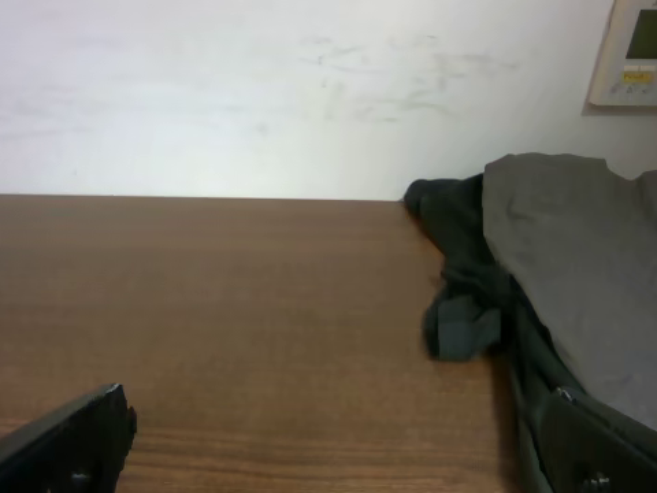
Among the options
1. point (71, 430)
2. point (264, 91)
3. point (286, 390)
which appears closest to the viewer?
point (71, 430)

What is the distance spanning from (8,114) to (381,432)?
24.07 inches

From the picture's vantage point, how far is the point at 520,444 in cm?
27.2

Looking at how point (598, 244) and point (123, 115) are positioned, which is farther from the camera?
point (123, 115)

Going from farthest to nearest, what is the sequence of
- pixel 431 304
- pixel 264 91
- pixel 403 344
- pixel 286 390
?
pixel 264 91, pixel 431 304, pixel 403 344, pixel 286 390

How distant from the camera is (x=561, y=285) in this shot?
13.60 inches

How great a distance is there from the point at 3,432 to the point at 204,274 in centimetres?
21.0

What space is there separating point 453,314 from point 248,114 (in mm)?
369

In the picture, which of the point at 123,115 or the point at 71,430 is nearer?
the point at 71,430

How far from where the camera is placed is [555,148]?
592mm

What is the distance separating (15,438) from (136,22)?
1.876 feet

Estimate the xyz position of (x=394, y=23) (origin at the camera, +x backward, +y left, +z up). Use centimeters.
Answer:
(-52.1, -7.9, 26.3)

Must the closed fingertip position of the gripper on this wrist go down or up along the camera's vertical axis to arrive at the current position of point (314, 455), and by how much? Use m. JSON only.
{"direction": "down", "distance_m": 0.097}

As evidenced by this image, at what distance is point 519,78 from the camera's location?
1.798 ft

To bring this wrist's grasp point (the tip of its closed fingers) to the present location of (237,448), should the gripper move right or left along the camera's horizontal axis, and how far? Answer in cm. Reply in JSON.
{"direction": "left", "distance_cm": 5.9}

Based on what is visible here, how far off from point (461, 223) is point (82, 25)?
50.5 cm

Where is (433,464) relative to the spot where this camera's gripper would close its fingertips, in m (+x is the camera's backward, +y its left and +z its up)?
(-0.177, -0.063, -0.100)

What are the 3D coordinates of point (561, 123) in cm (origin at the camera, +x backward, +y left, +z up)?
(-57.5, -30.7, 16.1)

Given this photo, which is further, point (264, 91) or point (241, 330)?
point (264, 91)

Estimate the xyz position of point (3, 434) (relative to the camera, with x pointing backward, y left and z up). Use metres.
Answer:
(-0.290, 0.211, -0.123)

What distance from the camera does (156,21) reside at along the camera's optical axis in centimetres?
52.3

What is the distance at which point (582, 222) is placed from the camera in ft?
1.379

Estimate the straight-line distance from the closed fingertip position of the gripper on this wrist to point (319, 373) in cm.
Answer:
25.3

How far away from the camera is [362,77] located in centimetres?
55.1

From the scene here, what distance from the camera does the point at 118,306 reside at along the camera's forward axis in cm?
41.2

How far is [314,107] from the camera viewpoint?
0.570m

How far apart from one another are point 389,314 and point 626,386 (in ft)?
0.627
